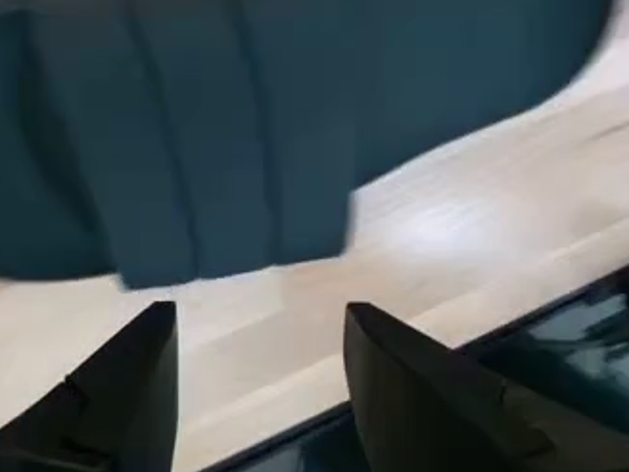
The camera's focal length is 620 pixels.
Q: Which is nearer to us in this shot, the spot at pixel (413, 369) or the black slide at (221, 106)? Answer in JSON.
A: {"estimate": "spot at pixel (413, 369)"}
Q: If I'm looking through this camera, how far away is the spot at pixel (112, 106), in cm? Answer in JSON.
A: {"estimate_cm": 14.7}
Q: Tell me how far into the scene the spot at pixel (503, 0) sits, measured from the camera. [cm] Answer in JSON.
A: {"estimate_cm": 21.2}
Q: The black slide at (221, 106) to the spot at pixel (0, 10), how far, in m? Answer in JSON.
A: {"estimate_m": 0.061}
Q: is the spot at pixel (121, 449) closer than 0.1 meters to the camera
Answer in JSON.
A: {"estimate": true}
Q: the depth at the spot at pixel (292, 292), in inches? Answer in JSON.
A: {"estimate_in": 11.4}
